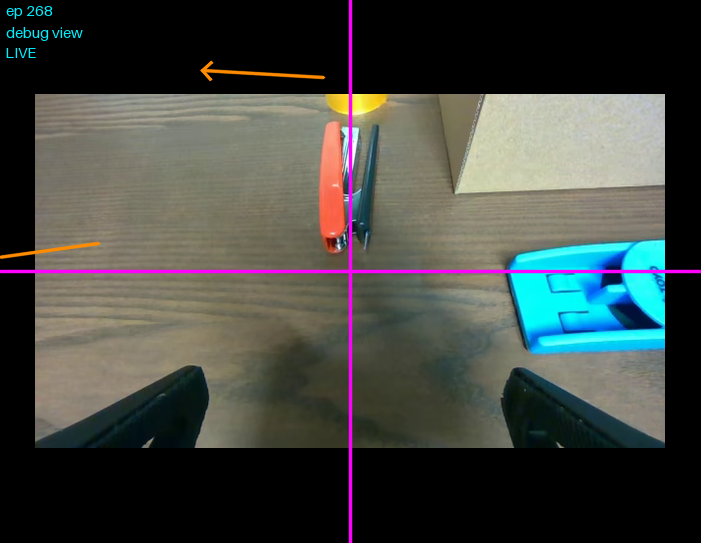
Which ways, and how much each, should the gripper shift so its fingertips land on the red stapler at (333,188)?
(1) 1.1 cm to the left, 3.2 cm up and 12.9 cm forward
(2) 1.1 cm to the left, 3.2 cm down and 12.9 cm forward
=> 1
